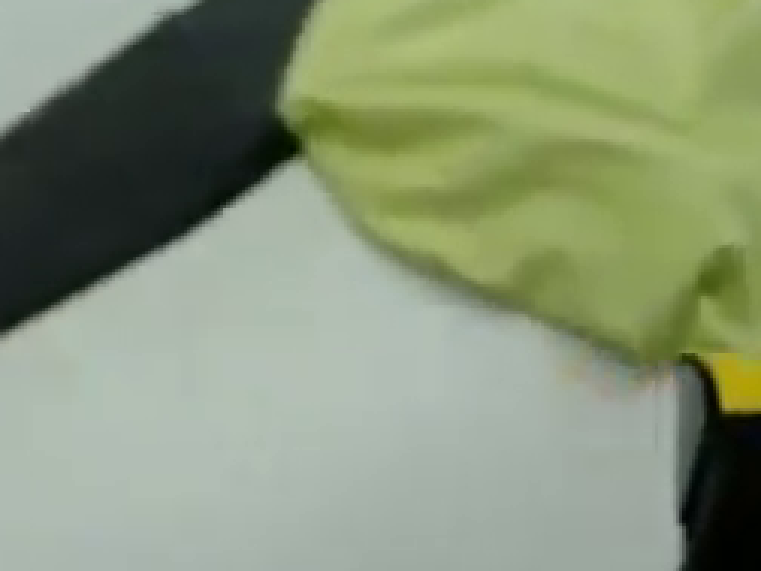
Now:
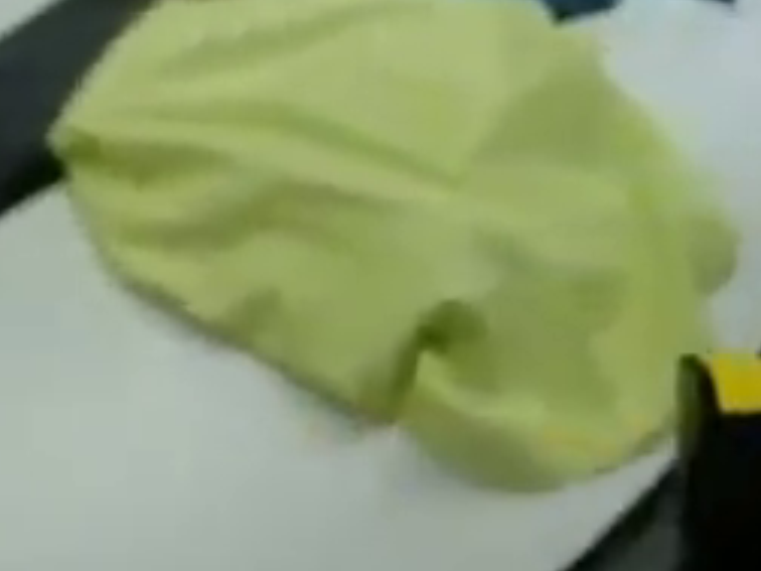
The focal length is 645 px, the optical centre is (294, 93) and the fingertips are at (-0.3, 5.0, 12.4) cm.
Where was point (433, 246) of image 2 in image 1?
[698, 194]
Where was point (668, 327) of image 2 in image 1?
out of view
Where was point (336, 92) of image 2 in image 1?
[562, 48]
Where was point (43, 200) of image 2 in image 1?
[285, 173]
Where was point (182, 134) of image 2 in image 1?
[428, 97]
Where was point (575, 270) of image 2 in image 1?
out of view
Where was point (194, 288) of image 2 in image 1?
[468, 253]
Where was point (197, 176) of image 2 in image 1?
[455, 139]
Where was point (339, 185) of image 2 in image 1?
[606, 141]
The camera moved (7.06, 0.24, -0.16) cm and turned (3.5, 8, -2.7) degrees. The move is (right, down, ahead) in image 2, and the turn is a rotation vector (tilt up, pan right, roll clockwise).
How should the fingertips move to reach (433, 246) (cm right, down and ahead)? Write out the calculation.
In image 1: (698, 194)
Lens distortion: too large to triangulate
Estimated depth ≈ 23.0 cm
Right of the camera ≈ 5.1 cm
Down from the camera ≈ 5.6 cm
From the fingertips = (right, down, depth) - fingertips = (5.1, 5.6, 23.0) - (-0.3, 5.0, 12.4) = (5.4, 0.6, 10.6) cm
Between the fingers? no
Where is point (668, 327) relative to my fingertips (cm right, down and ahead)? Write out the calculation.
In image 1: out of view, so can't triangulate
Estimated depth ≈ 22.7 cm
Right of the camera ≈ 15.9 cm
Down from the camera ≈ 9.9 cm
From the fingertips = (right, down, depth) - fingertips = (15.9, 9.9, 22.7) - (-0.3, 5.0, 12.4) = (16.2, 4.9, 10.3) cm
Between the fingers? no
